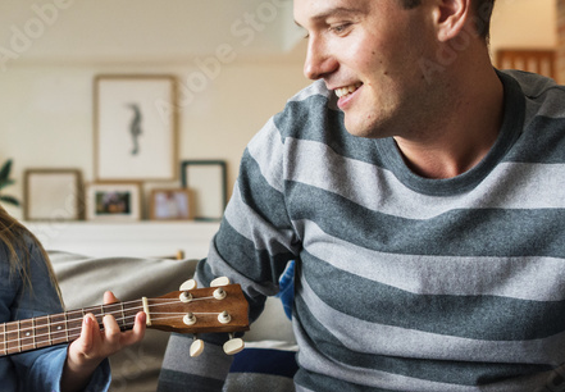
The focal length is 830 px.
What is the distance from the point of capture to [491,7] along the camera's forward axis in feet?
4.12

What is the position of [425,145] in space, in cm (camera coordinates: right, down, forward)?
(19, -6, 117)

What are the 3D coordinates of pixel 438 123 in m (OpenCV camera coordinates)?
(0.20, -0.09, 1.14)

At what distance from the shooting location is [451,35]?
1.14 meters

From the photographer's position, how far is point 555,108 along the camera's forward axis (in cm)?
116

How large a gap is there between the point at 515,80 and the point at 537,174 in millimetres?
180

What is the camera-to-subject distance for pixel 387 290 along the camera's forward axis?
1.12 meters

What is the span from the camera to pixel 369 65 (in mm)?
1094

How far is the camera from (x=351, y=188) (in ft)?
3.90

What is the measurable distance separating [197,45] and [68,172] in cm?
141

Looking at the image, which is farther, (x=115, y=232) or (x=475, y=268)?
(x=115, y=232)

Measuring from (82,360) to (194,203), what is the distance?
5575 mm

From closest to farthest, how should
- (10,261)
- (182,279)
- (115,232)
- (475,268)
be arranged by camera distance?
(475,268) < (10,261) < (182,279) < (115,232)

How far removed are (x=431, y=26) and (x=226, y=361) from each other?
0.55 metres

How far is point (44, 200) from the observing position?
6.43 metres

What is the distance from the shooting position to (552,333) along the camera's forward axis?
1094 millimetres

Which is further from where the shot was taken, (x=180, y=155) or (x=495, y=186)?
(x=180, y=155)

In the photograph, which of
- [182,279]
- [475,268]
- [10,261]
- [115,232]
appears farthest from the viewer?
[115,232]

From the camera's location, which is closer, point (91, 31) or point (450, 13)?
point (450, 13)

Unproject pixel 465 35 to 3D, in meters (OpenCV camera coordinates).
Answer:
(0.23, -0.21, 1.16)

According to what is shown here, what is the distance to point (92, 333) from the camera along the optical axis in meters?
1.09

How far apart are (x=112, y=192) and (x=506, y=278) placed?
5691 mm

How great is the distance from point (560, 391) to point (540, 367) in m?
0.07
